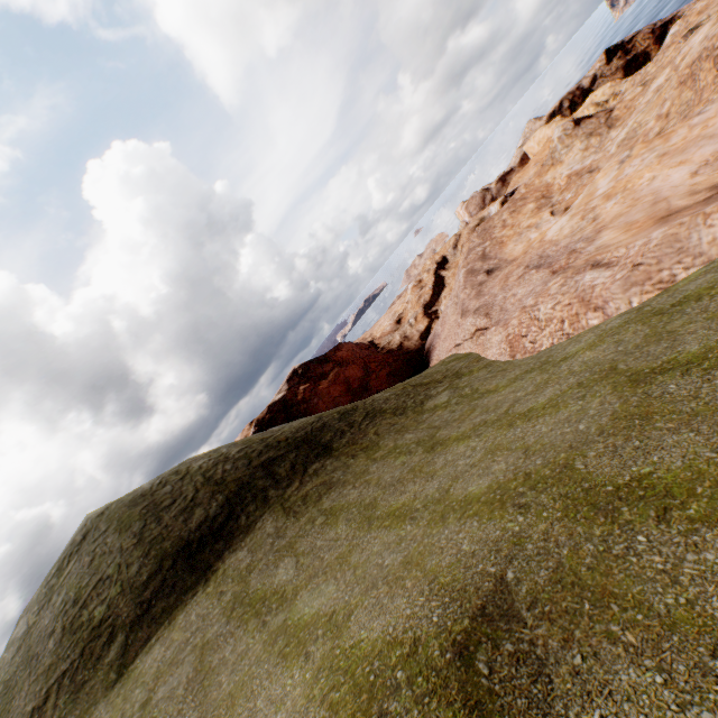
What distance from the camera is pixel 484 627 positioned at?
387 cm

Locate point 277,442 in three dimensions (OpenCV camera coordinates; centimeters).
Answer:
(-396, 407, 1750)

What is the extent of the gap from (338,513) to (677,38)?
48.6 meters

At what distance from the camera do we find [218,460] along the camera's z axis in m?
17.7

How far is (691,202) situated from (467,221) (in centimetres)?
6648

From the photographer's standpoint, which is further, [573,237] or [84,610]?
[573,237]

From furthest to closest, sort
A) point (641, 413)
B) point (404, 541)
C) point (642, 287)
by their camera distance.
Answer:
1. point (642, 287)
2. point (404, 541)
3. point (641, 413)

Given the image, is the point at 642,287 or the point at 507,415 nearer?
the point at 507,415

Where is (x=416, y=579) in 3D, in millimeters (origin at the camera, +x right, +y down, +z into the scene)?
(874, 3337, 5434)

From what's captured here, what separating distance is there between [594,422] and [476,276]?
78.8ft

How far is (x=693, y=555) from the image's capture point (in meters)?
3.44

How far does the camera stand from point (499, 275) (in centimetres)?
2359

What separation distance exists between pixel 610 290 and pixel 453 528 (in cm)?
934

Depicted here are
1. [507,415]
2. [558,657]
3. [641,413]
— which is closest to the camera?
[558,657]

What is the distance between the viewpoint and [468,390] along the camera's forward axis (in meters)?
14.6

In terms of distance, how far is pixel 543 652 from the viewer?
3.42 meters

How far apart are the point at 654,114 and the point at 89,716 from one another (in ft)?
120

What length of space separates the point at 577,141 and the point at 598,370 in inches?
1347

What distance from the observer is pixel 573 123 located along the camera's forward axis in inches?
1293

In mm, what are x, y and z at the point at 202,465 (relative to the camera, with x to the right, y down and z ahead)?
(-7813, 5293, 17922)

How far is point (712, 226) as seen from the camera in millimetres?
9469

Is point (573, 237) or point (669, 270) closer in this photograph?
point (669, 270)

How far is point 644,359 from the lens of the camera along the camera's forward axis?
703cm
